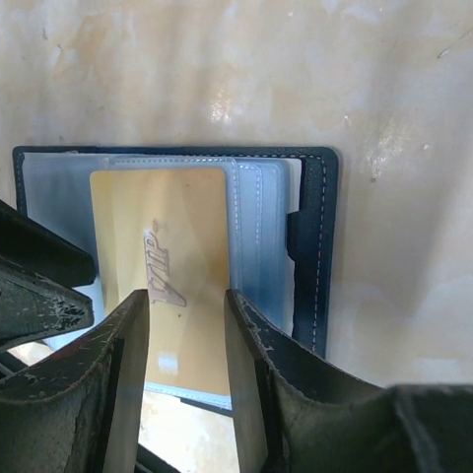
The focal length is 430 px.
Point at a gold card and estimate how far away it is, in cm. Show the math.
Pixel: (159, 206)
Edges: (157, 169), (166, 384)
Size in pixels = √((166 - 157)² + (384 - 169)²) = 215 px
Actual size ≈ 8.4 cm
Distance = focal length · actual size / size in pixels = 430 · 8.4 / 215 = 16.8 cm
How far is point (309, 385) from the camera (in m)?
0.071
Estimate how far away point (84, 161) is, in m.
0.179
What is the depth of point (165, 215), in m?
0.154
